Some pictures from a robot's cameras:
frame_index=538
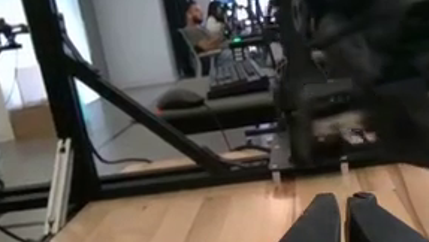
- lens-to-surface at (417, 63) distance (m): 0.31
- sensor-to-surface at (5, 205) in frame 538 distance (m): 0.83
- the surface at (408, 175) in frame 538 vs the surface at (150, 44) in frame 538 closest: surface at (408, 175) in frame 538
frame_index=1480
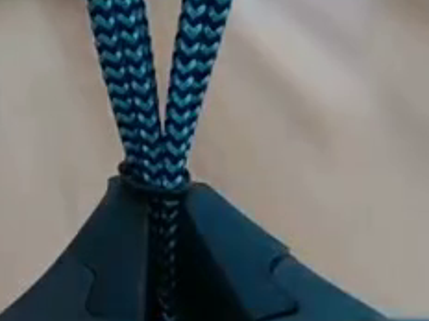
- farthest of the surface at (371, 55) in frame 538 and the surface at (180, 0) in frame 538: surface at (180, 0) in frame 538
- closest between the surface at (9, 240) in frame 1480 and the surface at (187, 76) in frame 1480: surface at (187, 76) in frame 1480
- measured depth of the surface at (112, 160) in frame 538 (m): 0.85
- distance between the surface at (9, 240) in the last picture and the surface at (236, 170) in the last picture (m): 0.12
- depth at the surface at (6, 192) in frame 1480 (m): 0.31
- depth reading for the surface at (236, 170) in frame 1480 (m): 0.33
